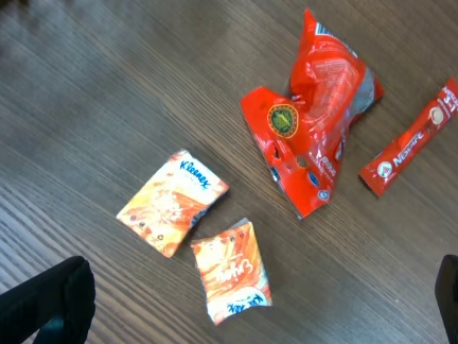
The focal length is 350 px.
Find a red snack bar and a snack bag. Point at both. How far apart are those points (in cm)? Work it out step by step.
Red snack bar: pixel (379, 173), depth ≈ 33.2 cm
Snack bag: pixel (299, 122), depth ≈ 26.4 cm
Offset in the image plane ≈ 9.4 cm
Depth offset = 33.2 - 26.4 = 6.8 cm
Distance = √(offset in the image plane² + depth offset²) = √(9.4² + 6.8²) = 11.6 cm
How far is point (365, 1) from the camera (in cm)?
35.3
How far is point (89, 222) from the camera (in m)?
0.275
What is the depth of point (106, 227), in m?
0.278
